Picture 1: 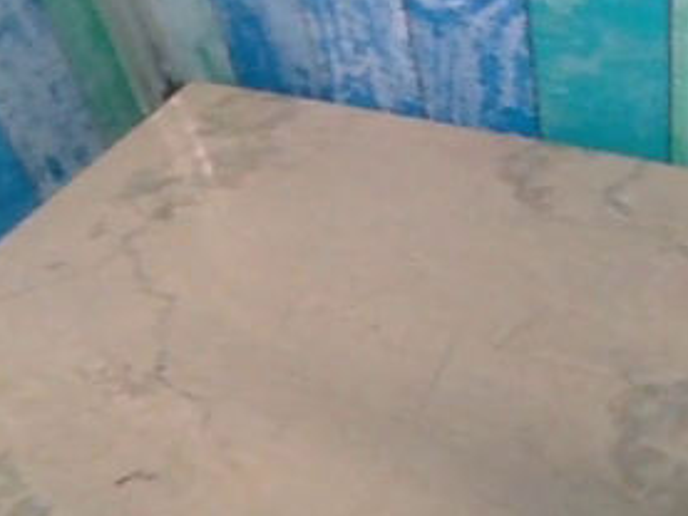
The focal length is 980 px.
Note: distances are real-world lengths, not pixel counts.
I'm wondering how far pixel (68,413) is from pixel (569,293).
296 mm
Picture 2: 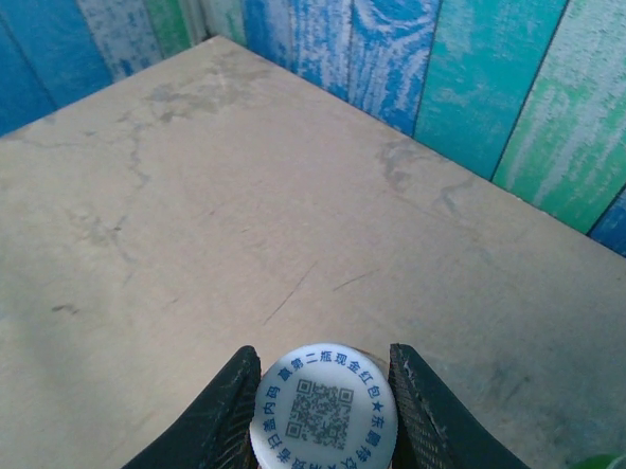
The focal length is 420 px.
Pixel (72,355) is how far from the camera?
296 mm
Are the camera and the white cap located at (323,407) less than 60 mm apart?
no
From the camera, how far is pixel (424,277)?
319 mm
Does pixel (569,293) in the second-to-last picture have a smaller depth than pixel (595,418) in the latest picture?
no
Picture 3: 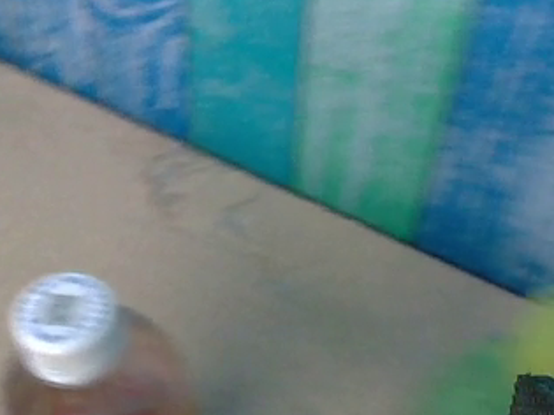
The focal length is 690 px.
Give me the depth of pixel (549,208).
411 mm
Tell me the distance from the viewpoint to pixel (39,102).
559 mm
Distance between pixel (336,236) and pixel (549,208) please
131 mm
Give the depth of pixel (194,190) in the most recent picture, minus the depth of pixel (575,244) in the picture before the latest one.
164 mm
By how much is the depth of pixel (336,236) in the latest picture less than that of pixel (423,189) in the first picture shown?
180 mm
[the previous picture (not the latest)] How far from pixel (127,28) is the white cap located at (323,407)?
606 mm
